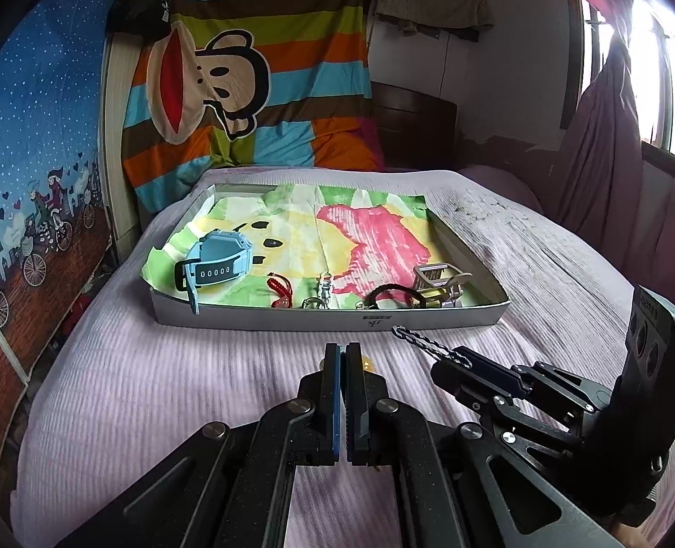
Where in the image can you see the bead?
(367, 362)

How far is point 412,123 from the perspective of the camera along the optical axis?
150.1 centimetres

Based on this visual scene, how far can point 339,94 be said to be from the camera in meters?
1.23

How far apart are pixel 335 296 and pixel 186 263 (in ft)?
0.45

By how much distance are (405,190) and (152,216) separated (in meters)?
1.21

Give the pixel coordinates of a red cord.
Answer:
(281, 290)

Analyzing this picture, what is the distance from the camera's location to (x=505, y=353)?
231 mm

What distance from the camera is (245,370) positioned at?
0.588 feet

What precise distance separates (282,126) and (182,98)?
515 mm

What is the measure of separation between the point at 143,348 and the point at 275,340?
10.4cm

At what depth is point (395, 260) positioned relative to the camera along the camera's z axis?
0.34m

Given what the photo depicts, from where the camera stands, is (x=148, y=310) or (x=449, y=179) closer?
(x=148, y=310)

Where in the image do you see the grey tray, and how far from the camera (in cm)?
[320,320], 20.7 cm

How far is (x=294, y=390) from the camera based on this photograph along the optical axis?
17.3 cm

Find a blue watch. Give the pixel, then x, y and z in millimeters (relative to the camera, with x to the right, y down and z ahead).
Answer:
[214, 267], at (-96, -5, 202)

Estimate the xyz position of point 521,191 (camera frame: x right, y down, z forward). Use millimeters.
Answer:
(834, -379, 1006)

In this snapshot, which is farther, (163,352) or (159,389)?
(163,352)

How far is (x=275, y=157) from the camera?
110.9 centimetres

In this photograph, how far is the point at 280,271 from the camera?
27.3 centimetres

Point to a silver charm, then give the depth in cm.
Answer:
(325, 285), 26.4 cm

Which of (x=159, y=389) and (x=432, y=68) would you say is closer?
(x=159, y=389)

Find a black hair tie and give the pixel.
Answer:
[393, 294]

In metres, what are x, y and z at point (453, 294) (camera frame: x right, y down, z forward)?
(0.114, 0.020, 0.254)
